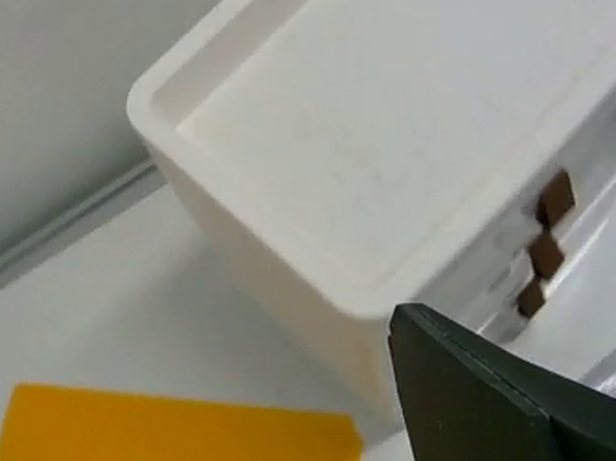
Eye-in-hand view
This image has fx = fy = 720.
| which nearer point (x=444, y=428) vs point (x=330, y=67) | Point (x=444, y=428). |
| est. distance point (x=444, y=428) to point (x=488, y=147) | 27.0 centimeters. |
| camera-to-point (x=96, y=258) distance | 65.4 centimeters. |
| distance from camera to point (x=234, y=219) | 36.0 centimeters. |
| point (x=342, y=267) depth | 35.6 centimeters. |
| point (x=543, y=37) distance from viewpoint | 39.6 centimeters. |
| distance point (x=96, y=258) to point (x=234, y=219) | 33.6 centimeters. |
